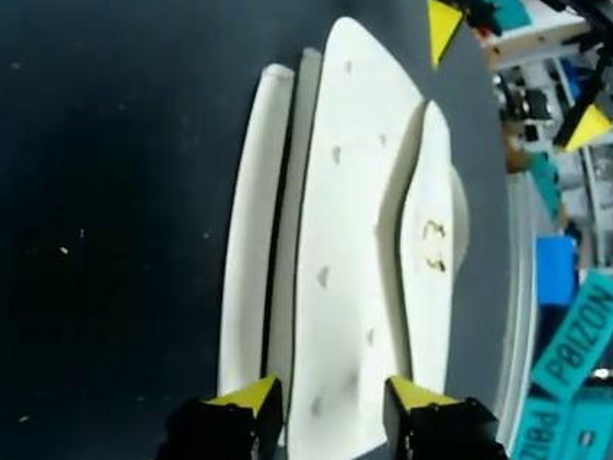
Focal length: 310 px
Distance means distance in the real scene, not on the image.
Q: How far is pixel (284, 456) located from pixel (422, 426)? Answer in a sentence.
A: The Euclidean distance from pixel (284, 456) to pixel (422, 426) measures 112 mm.
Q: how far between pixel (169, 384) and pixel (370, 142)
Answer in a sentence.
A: A straight line from pixel (169, 384) to pixel (370, 142) would be 138 mm long.
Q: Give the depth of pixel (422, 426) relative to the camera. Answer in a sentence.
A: In this image, the depth of pixel (422, 426) is roughly 70 mm.
